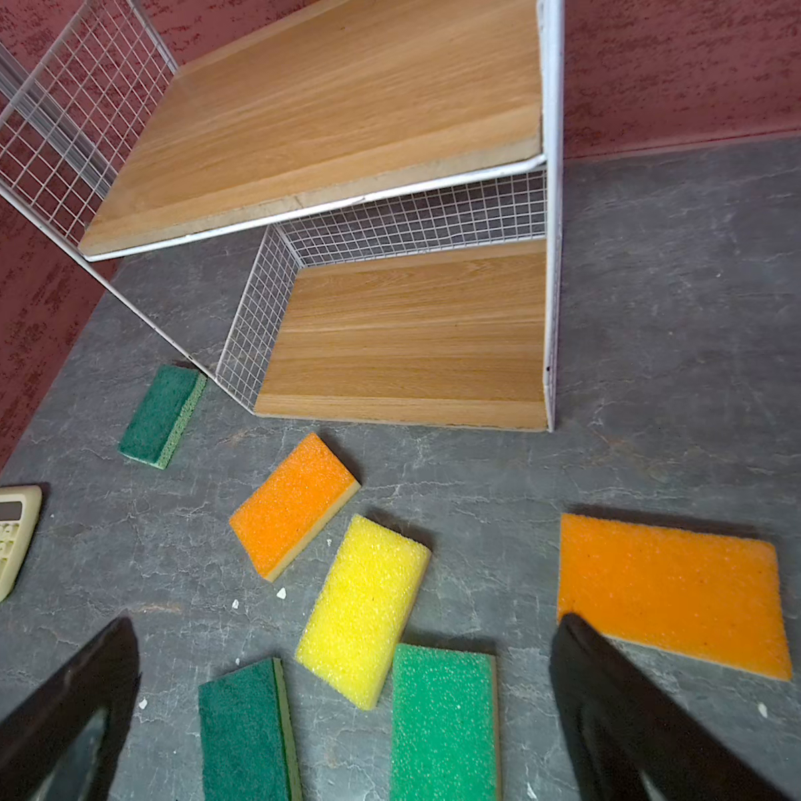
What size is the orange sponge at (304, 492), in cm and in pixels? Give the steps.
Physical size ≈ 11.3 cm
Opposite edges: (248, 553), (336, 458)
Size in pixels = √((336 − 248)² + (553 − 458)²) = 129 px
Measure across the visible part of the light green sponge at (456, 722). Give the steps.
Physical size ≈ 6.8 cm
Opposite edges: (392, 722), (497, 722)
Size in pixels = 497 − 392 = 105 px
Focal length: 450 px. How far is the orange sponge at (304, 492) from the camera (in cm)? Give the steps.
Distance from the camera = focal length × physical size / size in pixels = 450 × 11.3 / 129 = 39.4 cm
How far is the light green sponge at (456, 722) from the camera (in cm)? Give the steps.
Distance from the camera = focal length × physical size / size in pixels = 450 × 6.8 / 105 = 29.1 cm
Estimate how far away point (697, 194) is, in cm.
40.9
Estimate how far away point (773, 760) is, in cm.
24.5
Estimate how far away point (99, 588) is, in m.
0.483
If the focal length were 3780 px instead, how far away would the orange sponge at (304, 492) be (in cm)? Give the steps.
Distance from the camera = focal length × physical size / size in pixels = 3780 × 11.3 / 129 = 331.1 cm
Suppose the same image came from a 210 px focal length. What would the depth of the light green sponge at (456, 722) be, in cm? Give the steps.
Distance from the camera = focal length × physical size / size in pixels = 210 × 6.8 / 105 = 13.6 cm
